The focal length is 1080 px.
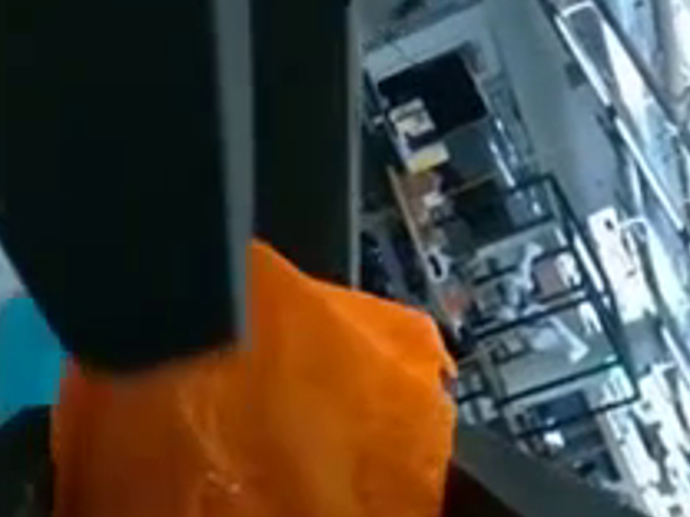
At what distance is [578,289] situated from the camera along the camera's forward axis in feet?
16.438

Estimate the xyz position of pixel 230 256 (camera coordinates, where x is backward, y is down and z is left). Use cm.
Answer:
(-6.7, 0.0, 0.7)

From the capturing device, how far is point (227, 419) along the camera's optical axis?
8.6cm

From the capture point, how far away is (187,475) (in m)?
0.084

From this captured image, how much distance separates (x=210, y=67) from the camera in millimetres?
64

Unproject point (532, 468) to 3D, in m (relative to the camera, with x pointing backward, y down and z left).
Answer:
(-0.093, 0.017, -0.015)

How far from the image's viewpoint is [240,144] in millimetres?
69

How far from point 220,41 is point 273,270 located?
32 mm

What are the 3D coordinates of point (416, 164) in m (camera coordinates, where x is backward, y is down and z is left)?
(-4.842, -0.413, -0.278)

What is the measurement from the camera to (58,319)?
6.7 centimetres

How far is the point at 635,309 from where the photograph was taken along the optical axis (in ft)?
17.561

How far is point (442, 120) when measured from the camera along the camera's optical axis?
4824 mm

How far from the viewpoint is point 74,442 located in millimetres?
87

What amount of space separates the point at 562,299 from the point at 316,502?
498.2cm
